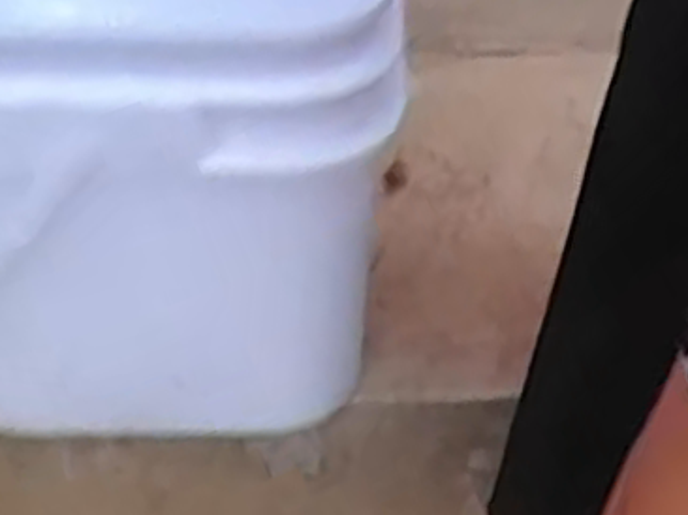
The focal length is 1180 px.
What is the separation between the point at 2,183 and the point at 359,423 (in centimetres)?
20.0

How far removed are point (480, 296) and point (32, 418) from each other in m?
0.21

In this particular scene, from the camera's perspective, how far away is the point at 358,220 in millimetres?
455

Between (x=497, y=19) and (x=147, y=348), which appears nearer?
(x=147, y=348)

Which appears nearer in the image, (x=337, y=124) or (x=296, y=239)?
(x=337, y=124)

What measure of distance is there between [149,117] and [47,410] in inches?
5.99

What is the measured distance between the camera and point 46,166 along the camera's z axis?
39.5cm

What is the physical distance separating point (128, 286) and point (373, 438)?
14.9 centimetres

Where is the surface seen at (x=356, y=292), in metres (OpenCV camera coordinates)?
(0.005, 0.014, 0.480)

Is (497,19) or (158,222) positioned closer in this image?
(158,222)

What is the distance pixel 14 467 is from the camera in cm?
54.3

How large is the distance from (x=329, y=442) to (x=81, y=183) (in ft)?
0.63

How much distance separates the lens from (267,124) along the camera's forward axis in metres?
0.39

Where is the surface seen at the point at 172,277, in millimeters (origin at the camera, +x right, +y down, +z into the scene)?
(-63, 7, 443)

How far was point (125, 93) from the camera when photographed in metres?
0.38

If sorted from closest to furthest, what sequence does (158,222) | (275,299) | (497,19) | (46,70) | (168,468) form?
1. (46,70)
2. (158,222)
3. (275,299)
4. (168,468)
5. (497,19)

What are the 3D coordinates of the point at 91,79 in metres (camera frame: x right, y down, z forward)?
(-0.080, -0.056, 0.378)

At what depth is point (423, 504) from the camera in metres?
0.57

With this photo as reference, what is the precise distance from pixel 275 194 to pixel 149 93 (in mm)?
65

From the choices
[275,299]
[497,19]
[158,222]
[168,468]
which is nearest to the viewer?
[158,222]

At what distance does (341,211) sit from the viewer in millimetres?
445

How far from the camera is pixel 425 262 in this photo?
58.6 centimetres

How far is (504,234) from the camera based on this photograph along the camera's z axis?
23.84 inches
